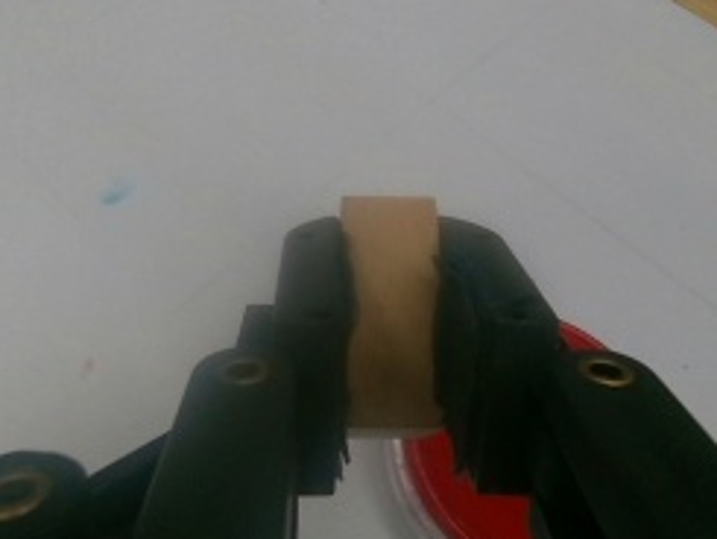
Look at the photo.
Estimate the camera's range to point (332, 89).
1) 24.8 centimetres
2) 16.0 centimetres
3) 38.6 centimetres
1
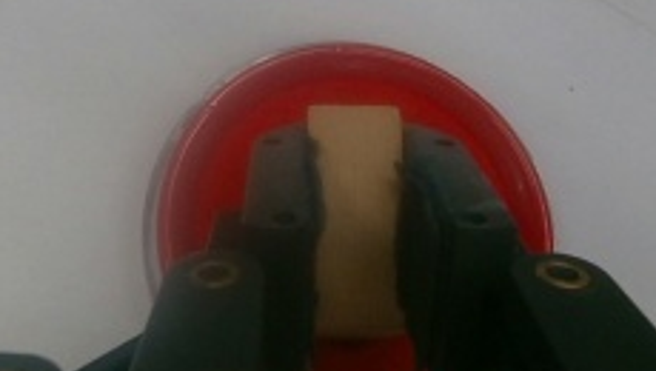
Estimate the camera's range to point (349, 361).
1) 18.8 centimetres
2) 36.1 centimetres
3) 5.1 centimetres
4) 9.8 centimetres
4
